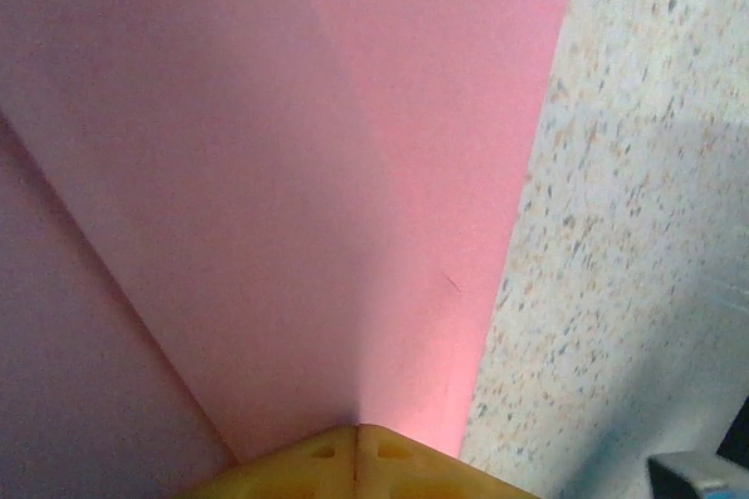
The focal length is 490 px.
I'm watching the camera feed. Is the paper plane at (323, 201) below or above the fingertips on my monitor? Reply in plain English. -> The paper plane at (323, 201) appears above the fingertips in the photo.
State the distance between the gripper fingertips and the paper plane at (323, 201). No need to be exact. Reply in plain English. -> The paper plane at (323, 201) lies roughly 5 centimetres from the fingertips.
